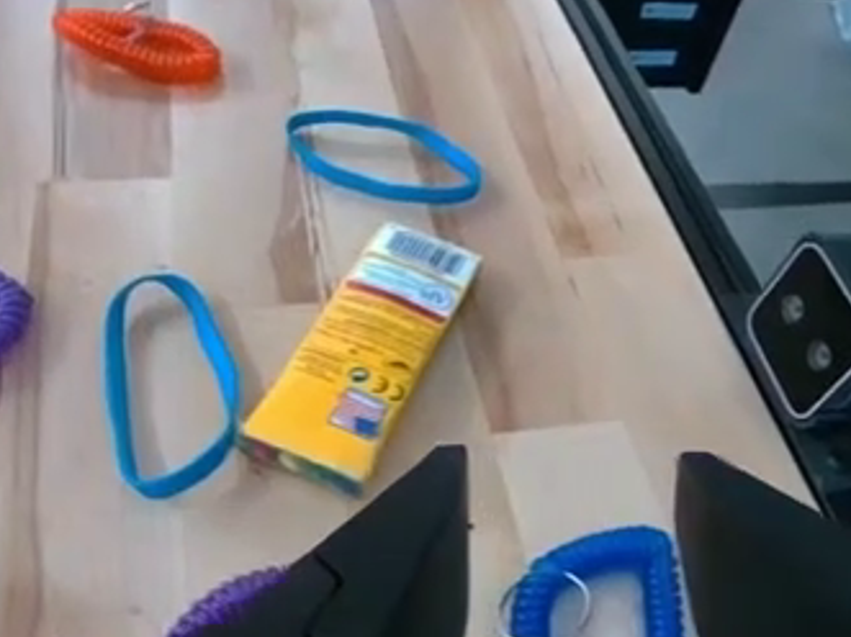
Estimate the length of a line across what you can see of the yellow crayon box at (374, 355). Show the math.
Physical size ≈ 3.6 cm
Endpoints: (314, 323), (421, 380)
Size in pixels = √((421 − 314)² + (380 − 323)²) = 121 px
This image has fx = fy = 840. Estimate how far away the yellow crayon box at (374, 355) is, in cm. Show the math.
Distance from the camera = focal length × physical size / size in pixels = 840 × 3.6 / 121 = 25.0 cm
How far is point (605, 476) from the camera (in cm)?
24.8
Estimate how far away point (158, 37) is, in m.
0.327
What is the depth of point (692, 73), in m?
0.697
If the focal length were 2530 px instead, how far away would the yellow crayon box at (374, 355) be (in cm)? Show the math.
Distance from the camera = focal length × physical size / size in pixels = 2530 × 3.6 / 121 = 75.3 cm
